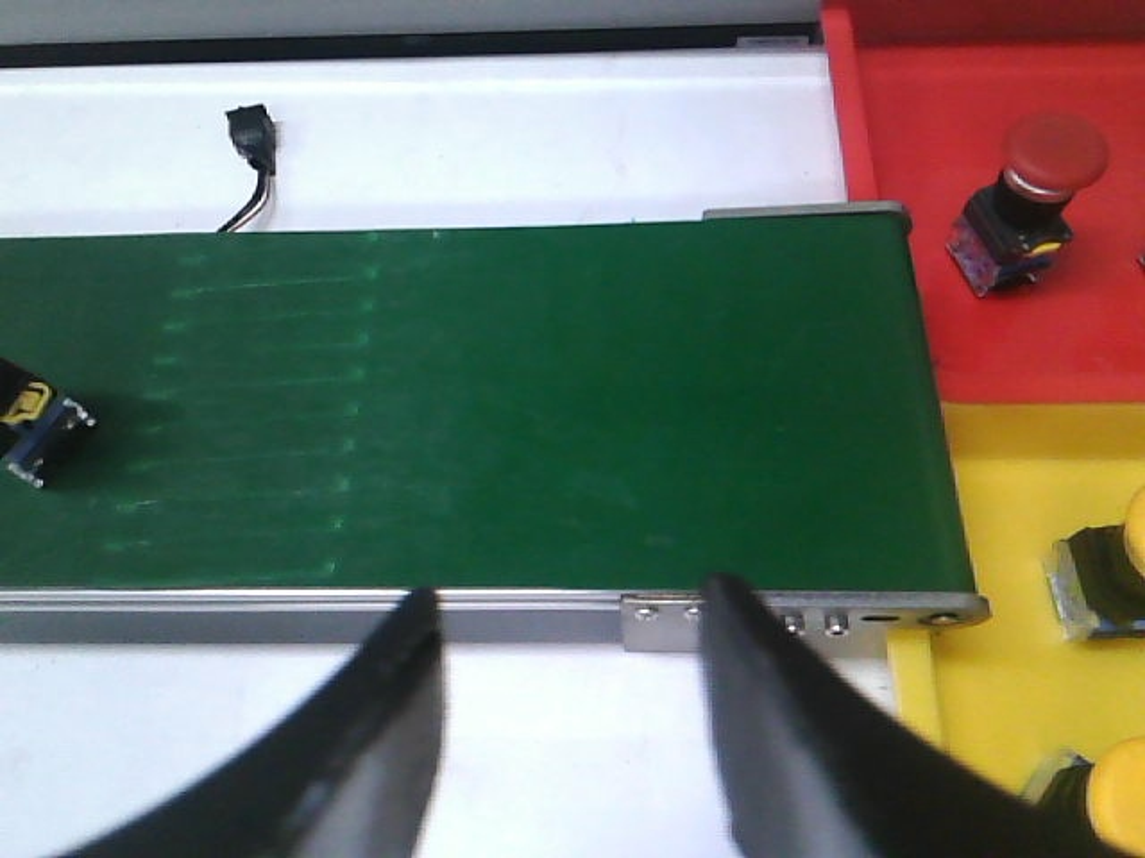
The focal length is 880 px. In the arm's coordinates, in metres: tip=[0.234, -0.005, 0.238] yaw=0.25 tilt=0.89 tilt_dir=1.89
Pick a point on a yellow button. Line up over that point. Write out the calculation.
Yellow button: at (1115, 796)
Going straight down, the gripper lands at: (646, 820)
Gap right in the picture ≈ 0.127 m
Gap up in the picture ≈ -0.004 m
Picture right, in the arm's axes = (cos(yaw), sin(yaw)) = (cos(0.25), sin(0.25)) = (0.969, 0.247)
Picture up, in the arm's axes = (-sin(yaw), cos(yaw)) = (-0.247, 0.969)
Move = gap right · picture right + gap up · picture up = 0.127 · (0.969, 0.247) + (-0.004) · (-0.247, 0.969) = (0.124, 0.027) m
Target = tip + move = (0.234, -0.005) + (0.124, 0.027) = (0.358, 0.022) m
Distance to move = √(0.124² + 0.027²) = 0.127 m
Already lined up (within 0.02 m)? 0.127 ≥ 0.02, so no
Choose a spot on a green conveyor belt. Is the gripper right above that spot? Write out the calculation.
Green conveyor belt: at (653, 406)
Going straight down, the gripper lands at: (646, 820)
Gap right in the picture ≈ 0.012 m
Gap up in the picture ≈ 0.124 m
Picture right, in the arm's axes = (cos(yaw), sin(yaw)) = (cos(0.25), sin(0.25)) = (0.969, 0.247)
Picture up, in the arm's axes = (-sin(yaw), cos(yaw)) = (-0.247, 0.969)
Move = gap right · picture right + gap up · picture up = 0.012 · (0.969, 0.247) + 0.124 · (-0.247, 0.969) = (-0.019, 0.123) m
Target = tip + move = (0.234, -0.005) + (-0.019, 0.123) = (0.215, 0.118) m
Distance to move = √((-0.019)² + 0.123²) = 0.124 m
Lined up (within 0.02 m)? 0.124 ≥ 0.02, so no
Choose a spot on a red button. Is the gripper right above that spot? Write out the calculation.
Red button: at (1056, 151)
Going straight down, the gripper lands at: (646, 820)
Gap right in the picture ≈ 0.168 m
Gap up in the picture ≈ 0.218 m
Picture right, in the arm's axes = (cos(yaw), sin(yaw)) = (cos(0.25), sin(0.25)) = (0.969, 0.247)
Picture up, in the arm's axes = (-sin(yaw), cos(yaw)) = (-0.247, 0.969)
Move = gap right · picture right + gap up · picture up = 0.168 · (0.969, 0.247) + 0.218 · (-0.247, 0.969) = (0.109, 0.253) m
Target = tip + move = (0.234, -0.005) + (0.109, 0.253) = (0.343, 0.248) m
Distance to move = √(0.109² + 0.253²) = 0.275 m
Lined up (within 0.02 m)? 0.275 ≥ 0.02, so no
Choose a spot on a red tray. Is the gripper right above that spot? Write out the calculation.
Red tray: at (932, 75)
Going straight down, the gripper lands at: (646, 820)
Gap right in the picture ≈ 0.168 m
Gap up in the picture ≈ 0.345 m
Picture right, in the arm's axes = (cos(yaw), sin(yaw)) = (cos(0.25), sin(0.25)) = (0.969, 0.247)
Picture up, in the arm's axes = (-sin(yaw), cos(yaw)) = (-0.247, 0.969)
Move = gap right · picture right + gap up · picture up = 0.168 · (0.969, 0.247) + 0.345 · (-0.247, 0.969) = (0.078, 0.376) m
Target = tip + move = (0.234, -0.005) + (0.078, 0.376) = (0.312, 0.371) m
Distance to move = √(0.078² + 0.376²) = 0.384 m
Lined up (within 0.02 m)? 0.384 ≥ 0.02, so no
